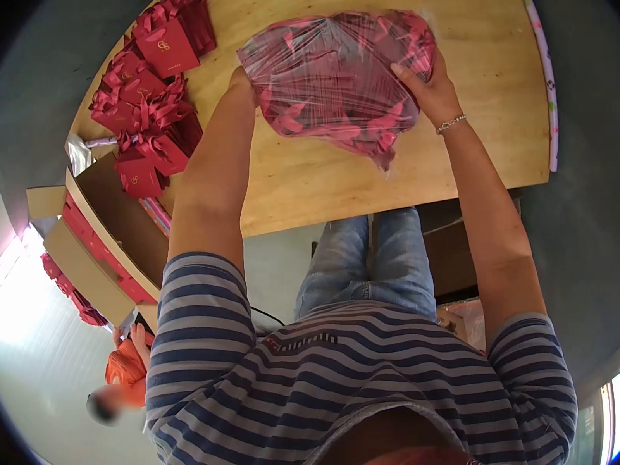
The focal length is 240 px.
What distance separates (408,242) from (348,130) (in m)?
0.376

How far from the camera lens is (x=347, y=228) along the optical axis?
2.220 ft

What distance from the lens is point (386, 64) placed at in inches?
10.08

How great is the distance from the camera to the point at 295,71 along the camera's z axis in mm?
286

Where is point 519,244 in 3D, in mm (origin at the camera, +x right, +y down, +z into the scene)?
(256, 14, 209)

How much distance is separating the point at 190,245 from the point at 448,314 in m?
0.912

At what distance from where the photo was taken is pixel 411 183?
1.774ft

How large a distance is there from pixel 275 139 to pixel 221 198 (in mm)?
320

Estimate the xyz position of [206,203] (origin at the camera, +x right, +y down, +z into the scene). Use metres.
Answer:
(-0.118, -0.032, 0.252)

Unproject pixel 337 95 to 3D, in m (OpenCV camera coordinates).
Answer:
(0.037, -0.199, 0.303)

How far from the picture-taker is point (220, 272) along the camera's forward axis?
0.664 feet

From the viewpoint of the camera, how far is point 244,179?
0.314 meters

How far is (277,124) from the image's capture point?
1.154ft

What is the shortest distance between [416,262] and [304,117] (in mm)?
434

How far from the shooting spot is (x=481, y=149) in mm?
238

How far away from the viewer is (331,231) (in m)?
0.672
